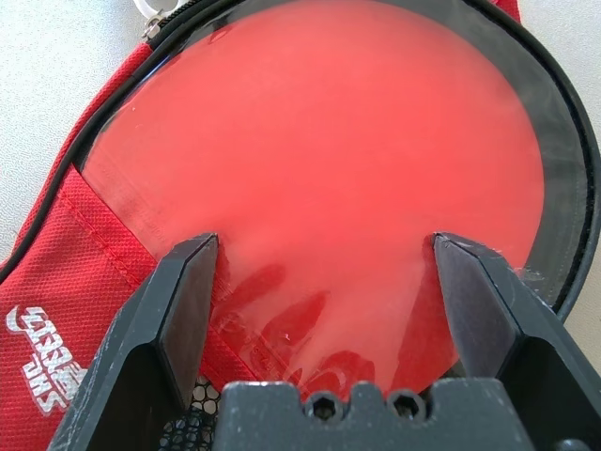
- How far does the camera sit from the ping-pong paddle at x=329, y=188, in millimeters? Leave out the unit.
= 124
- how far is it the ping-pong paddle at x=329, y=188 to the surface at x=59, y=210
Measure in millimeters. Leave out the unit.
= 93
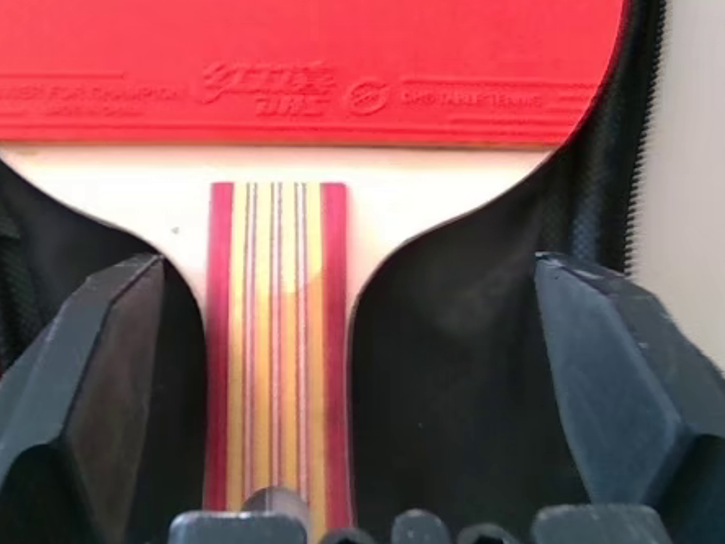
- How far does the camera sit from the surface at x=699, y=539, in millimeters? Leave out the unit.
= 88
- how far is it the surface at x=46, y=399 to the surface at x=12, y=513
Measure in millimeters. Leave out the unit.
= 15
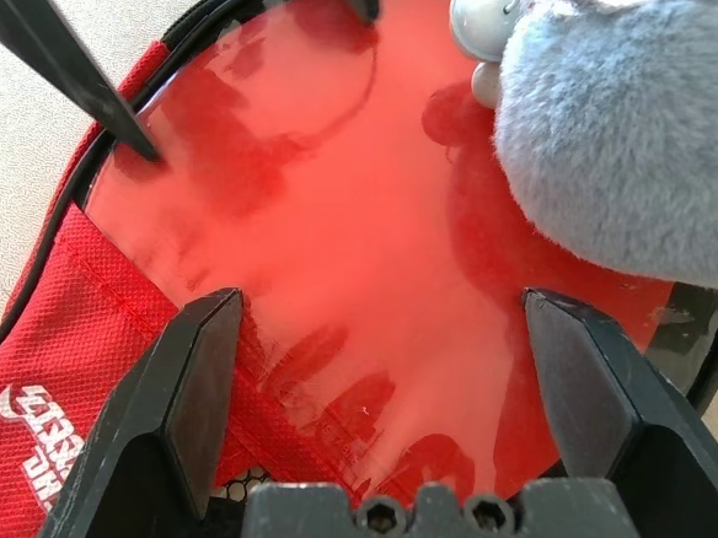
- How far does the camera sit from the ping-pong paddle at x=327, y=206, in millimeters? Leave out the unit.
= 132
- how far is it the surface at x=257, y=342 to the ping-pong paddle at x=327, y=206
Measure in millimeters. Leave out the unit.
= 41
